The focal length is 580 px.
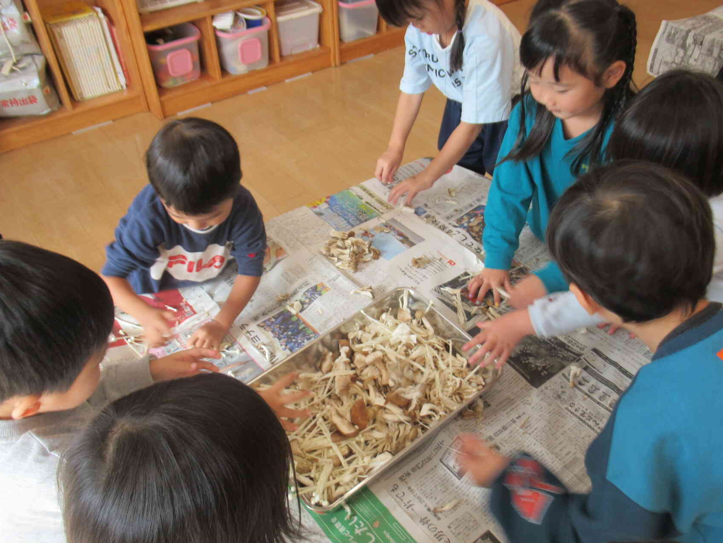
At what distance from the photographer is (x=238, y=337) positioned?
44.3 inches

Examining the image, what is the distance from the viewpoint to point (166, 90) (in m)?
2.65

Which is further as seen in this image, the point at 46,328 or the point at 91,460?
the point at 46,328

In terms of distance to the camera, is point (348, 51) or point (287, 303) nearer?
point (287, 303)

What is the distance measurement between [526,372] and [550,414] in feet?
0.29

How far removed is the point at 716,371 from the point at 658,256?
0.14 meters

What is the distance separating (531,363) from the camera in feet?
3.36

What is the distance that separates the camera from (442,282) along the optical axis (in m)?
1.20

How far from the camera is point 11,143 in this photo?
244 centimetres

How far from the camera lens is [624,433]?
2.10 feet

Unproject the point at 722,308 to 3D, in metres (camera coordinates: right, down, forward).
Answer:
(0.43, 0.04, 0.67)

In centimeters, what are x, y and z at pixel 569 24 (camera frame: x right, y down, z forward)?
(34, -40, 92)

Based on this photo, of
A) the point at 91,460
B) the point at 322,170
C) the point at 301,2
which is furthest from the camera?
the point at 301,2

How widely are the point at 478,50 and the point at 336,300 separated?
26.4 inches

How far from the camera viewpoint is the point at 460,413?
0.94 meters

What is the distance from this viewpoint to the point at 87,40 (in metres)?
2.43

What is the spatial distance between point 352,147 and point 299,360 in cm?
157

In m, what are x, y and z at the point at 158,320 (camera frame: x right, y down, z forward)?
(-0.38, 0.09, 1.11)

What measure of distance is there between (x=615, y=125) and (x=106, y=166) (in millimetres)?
2057

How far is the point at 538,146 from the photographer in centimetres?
114

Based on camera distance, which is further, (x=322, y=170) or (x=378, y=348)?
(x=322, y=170)

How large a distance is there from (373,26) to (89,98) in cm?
145

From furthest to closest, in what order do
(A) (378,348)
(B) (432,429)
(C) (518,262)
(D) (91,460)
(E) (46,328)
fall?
(C) (518,262) > (A) (378,348) > (B) (432,429) > (E) (46,328) > (D) (91,460)
